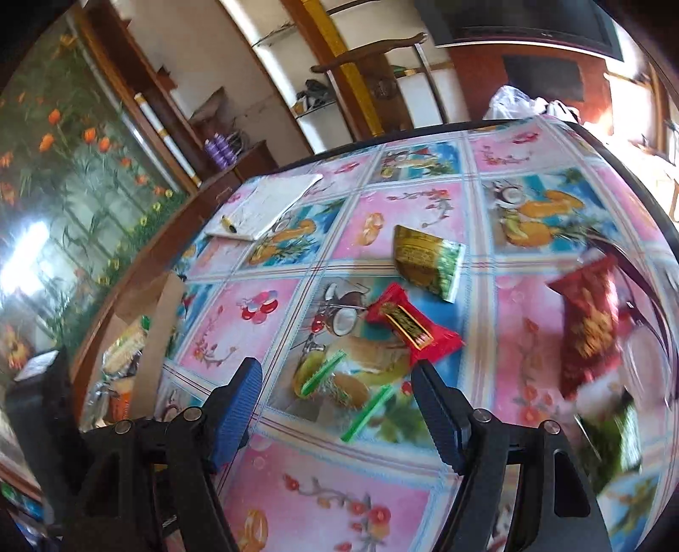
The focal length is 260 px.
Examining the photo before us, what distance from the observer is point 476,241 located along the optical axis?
0.631 feet

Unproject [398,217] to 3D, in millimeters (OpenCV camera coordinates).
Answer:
(66, -78, 257)

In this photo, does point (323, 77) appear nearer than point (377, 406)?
No

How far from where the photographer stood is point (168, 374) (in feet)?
0.836

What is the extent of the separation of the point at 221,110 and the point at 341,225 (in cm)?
176.1

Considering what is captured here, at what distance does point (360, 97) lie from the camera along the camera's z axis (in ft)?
3.551

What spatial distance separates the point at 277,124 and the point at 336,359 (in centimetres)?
170.3

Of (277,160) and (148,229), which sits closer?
(148,229)

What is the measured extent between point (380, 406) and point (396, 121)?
3.252 ft

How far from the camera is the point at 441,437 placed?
75mm

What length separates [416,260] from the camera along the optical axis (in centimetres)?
17.5

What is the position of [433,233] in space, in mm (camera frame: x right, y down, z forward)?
(90, -55, 221)

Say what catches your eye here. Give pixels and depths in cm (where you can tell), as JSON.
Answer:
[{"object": "gold-green packet", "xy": [427, 261], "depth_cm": 17.3}, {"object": "red candy", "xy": [412, 325], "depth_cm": 15.2}, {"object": "larger red packet", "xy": [588, 327]}]

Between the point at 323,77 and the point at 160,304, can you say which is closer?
the point at 160,304

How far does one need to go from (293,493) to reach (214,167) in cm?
169.1

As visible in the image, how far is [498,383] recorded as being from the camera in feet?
0.397

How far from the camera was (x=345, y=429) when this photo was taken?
0.472 ft

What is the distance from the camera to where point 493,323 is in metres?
0.145
